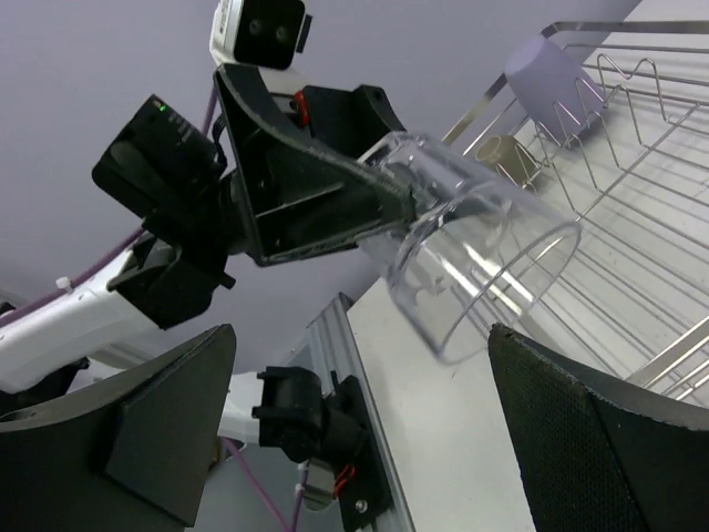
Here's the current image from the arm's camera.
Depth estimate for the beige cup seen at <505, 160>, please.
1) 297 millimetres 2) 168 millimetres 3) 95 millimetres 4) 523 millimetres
4
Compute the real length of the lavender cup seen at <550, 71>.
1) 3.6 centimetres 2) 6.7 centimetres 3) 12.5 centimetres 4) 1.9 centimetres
3
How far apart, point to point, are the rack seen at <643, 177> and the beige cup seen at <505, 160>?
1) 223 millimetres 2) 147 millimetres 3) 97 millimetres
2
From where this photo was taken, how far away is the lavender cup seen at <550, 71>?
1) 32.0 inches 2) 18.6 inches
2
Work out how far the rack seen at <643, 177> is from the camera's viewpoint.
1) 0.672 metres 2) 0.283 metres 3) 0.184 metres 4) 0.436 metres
4
